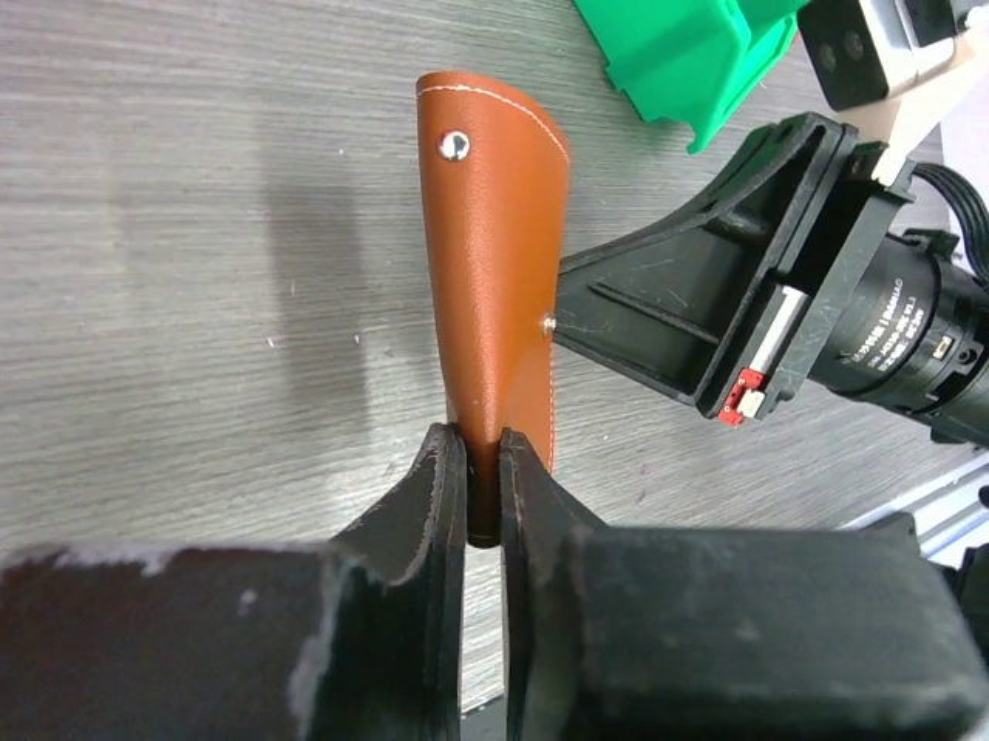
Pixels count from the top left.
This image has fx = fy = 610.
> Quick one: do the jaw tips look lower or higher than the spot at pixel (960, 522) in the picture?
higher
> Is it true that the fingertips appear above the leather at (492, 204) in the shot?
no
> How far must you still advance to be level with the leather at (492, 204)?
3.2 centimetres
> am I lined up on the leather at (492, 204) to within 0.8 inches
no
